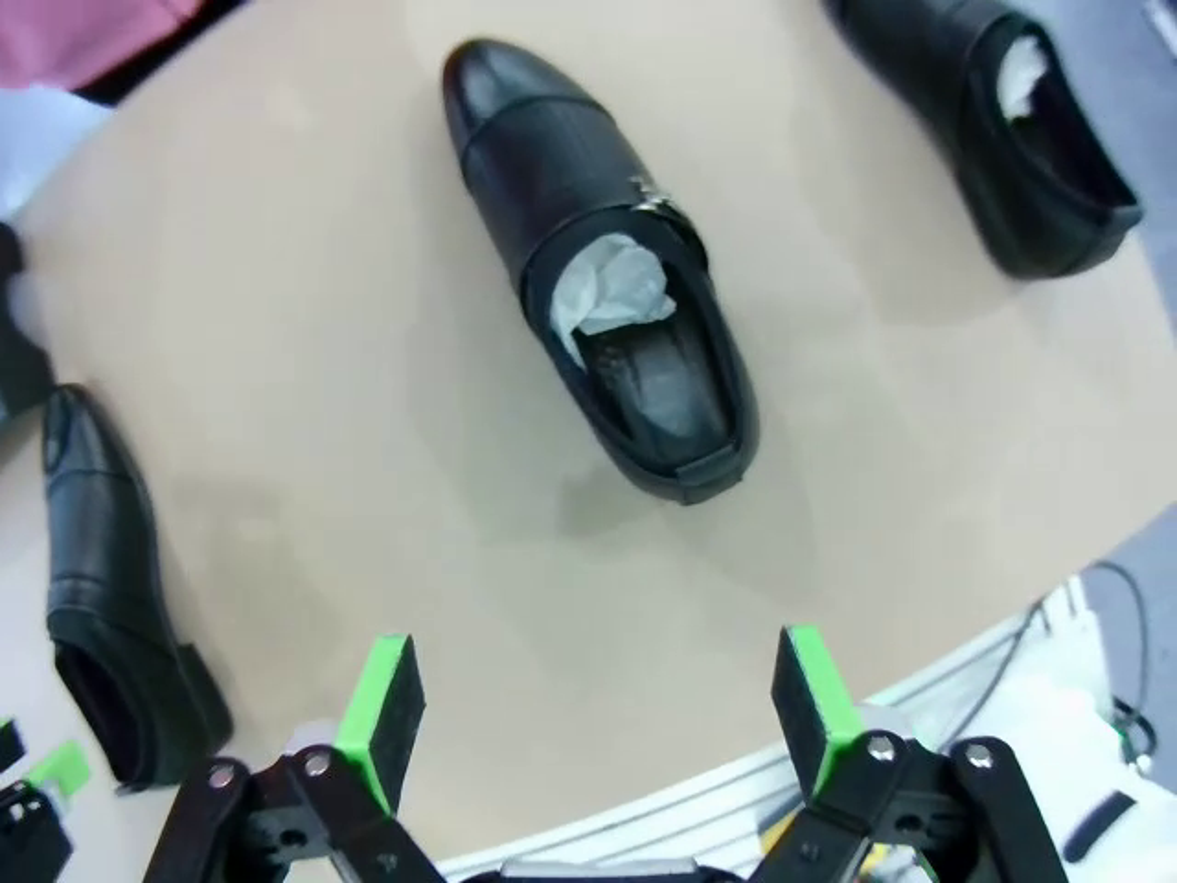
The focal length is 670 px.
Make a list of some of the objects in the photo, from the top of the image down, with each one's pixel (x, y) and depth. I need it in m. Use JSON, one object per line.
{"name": "white crumpled paper", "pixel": [1025, 63], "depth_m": 0.245}
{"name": "black leather shoe", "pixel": [548, 173], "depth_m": 0.279}
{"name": "black leather shoe", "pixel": [1041, 192], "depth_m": 0.254}
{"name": "white crumpled paper", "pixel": [615, 282], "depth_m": 0.299}
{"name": "black leather shoe", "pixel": [148, 698], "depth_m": 0.312}

